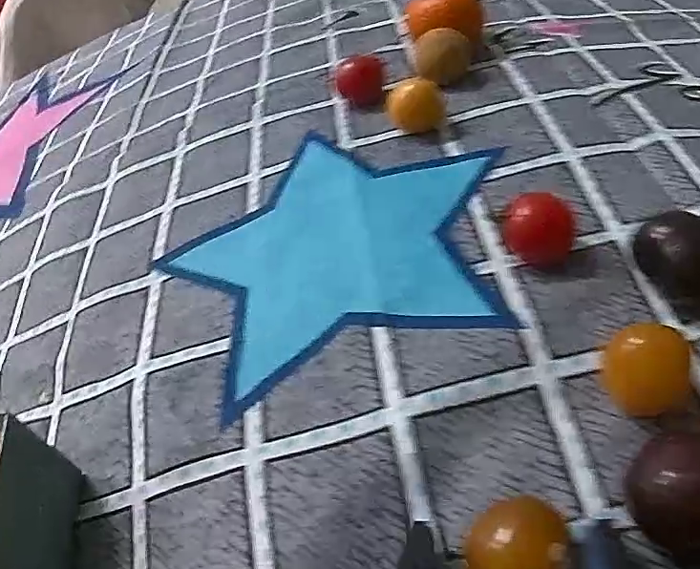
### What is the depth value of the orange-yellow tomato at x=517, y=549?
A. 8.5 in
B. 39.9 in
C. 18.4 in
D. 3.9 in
D

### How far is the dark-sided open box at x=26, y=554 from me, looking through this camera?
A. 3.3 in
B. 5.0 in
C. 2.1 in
B

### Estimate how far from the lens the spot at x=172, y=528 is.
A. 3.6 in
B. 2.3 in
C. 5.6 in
C

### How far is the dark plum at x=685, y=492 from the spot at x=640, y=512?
0.4 in

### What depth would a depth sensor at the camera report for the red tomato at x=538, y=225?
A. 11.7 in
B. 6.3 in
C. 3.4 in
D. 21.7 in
B

